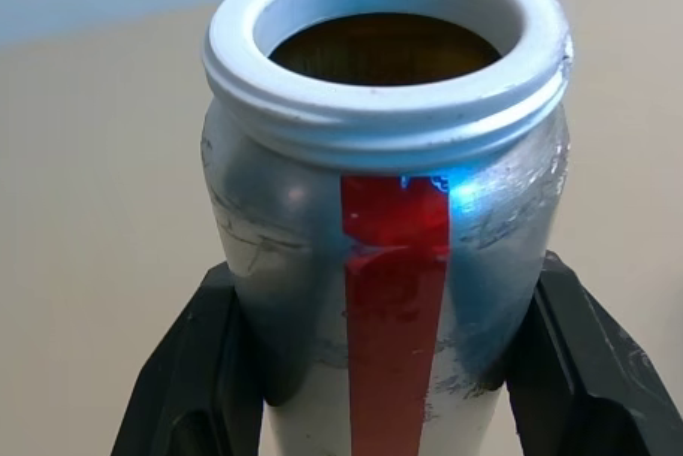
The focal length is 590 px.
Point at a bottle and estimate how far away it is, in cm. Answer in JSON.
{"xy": [381, 225], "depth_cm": 7.2}
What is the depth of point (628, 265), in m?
0.30
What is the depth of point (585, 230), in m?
0.33
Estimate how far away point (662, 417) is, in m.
0.07
